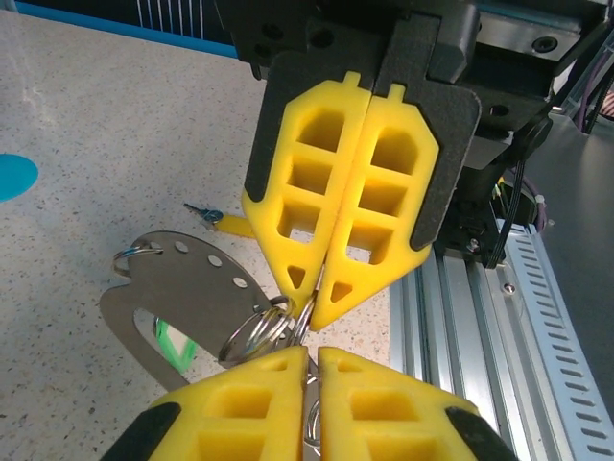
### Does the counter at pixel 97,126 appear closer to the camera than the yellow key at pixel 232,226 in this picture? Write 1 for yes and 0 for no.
0

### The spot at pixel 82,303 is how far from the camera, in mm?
I'd say 276 millimeters.

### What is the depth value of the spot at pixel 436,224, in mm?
I'd say 92 millimeters.

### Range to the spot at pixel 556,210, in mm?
Roughly 443 millimeters.

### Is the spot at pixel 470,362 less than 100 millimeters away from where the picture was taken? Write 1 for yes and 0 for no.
0

